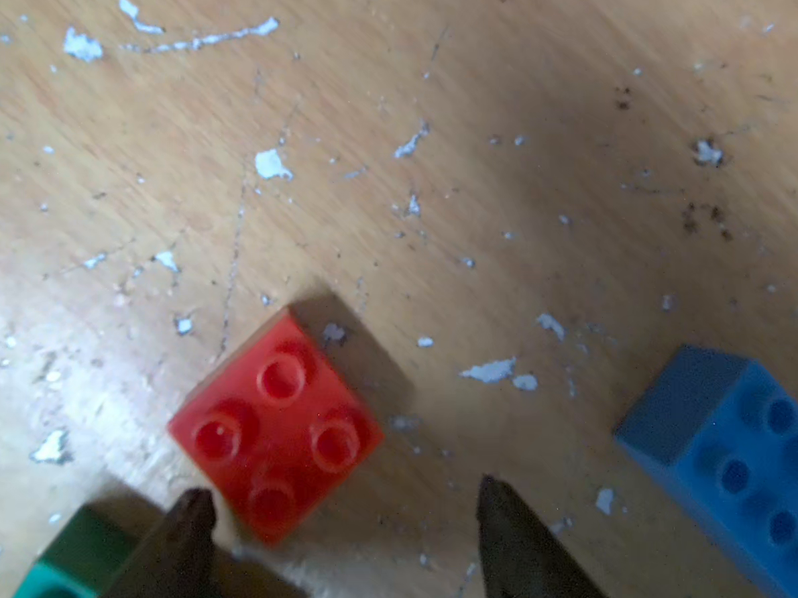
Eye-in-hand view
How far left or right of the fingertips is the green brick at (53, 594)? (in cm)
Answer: Roughly 5.4 cm left.
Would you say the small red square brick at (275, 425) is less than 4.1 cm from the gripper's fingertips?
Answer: yep
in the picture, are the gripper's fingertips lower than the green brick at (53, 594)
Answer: Nope.
